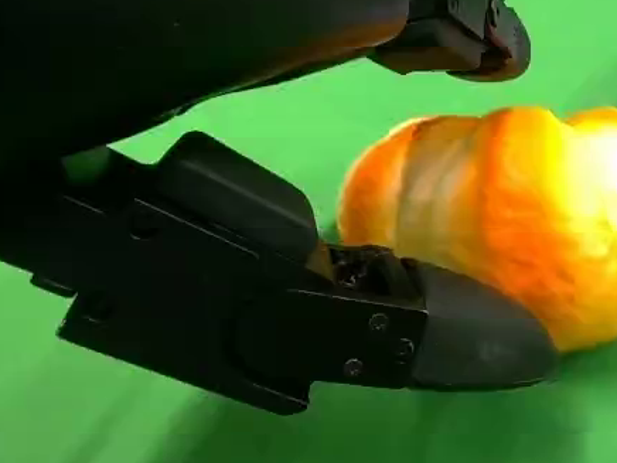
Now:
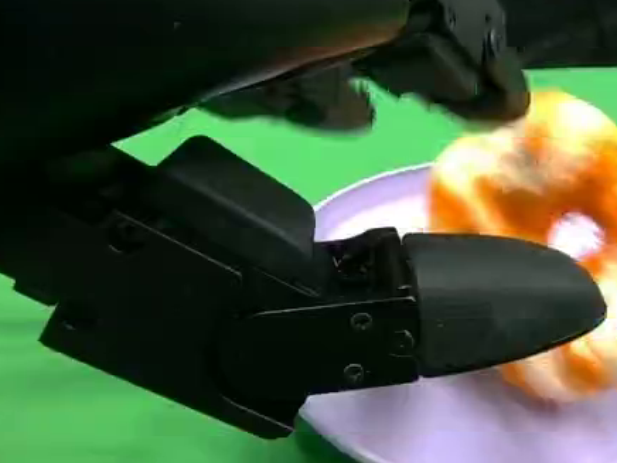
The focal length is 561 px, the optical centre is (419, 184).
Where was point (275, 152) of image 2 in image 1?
[589, 4]
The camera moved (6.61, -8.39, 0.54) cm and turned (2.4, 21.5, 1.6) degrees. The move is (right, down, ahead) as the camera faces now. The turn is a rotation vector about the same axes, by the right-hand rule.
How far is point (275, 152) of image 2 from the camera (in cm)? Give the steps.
Same point in image 1: (589, 4)
Lens distortion: small
With the camera's turn undone = (589, 4) rotated by (-2.4, -21.5, -1.6) degrees = (368, 35)
Disparity in y = 35 - 152 = -117 px
Pixels from centre = 35 - 184 = -149 px
Depth = (focal length · move down - pixels from centre · move ahead) / disparity = (561 · (-8.39) - (-149) · 0.54) / (-117) = (-4706.79 - (-80.46)) / (-117) = -4626.33 / (-117) = 39.5 cm
